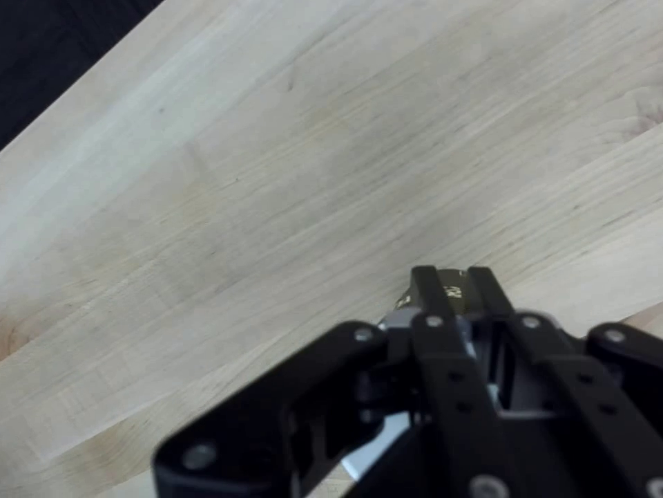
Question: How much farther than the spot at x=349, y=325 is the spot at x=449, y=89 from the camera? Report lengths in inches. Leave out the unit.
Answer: 5.3

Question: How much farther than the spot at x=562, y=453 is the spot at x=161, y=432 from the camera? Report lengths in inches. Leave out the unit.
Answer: 11.4

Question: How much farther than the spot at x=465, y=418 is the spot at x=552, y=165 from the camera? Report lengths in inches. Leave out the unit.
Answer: 6.6

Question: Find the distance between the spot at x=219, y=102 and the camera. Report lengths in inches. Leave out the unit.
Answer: 11.5

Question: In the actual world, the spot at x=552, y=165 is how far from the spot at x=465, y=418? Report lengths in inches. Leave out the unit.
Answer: 8.0

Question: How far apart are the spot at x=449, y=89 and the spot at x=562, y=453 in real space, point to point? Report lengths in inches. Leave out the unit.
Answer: 8.2

